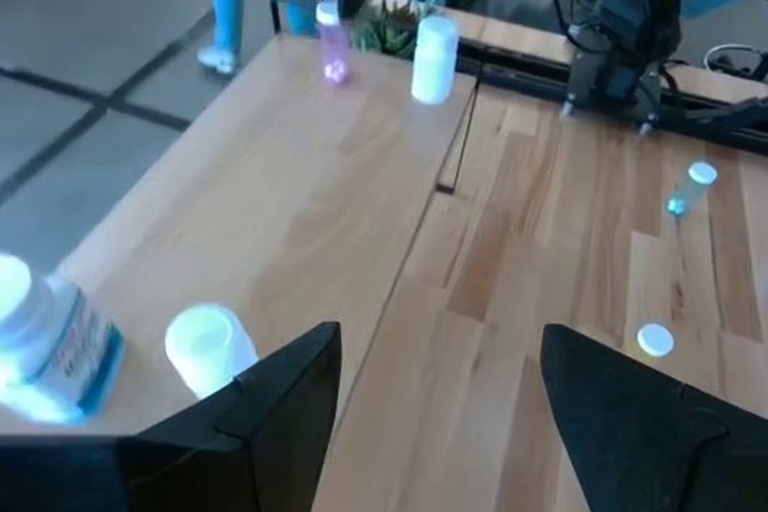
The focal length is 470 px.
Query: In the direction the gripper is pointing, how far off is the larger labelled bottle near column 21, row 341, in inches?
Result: 2.6 in.
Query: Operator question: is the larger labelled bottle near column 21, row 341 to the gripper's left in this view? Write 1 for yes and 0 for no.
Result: 1
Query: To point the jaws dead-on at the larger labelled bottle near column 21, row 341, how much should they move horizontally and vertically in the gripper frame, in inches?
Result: 6.4 in to the left, 1.4 in down.
